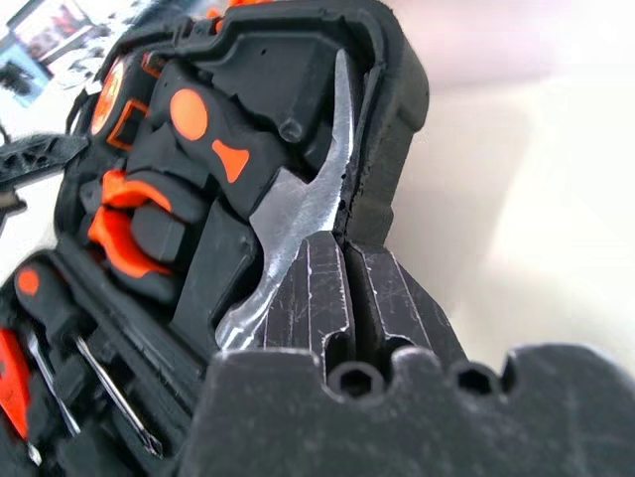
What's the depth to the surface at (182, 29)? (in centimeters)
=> 20.0 centimeters
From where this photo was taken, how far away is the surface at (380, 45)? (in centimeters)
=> 11.1 centimeters
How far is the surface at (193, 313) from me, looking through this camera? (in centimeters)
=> 14.9 centimeters
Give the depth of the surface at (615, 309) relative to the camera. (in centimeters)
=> 9.5 centimeters
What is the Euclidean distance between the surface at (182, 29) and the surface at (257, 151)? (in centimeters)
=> 10.2 centimeters
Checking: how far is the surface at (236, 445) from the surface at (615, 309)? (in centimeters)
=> 9.8 centimeters
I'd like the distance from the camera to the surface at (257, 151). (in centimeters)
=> 14.6 centimeters
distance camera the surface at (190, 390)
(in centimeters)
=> 13.8 centimeters
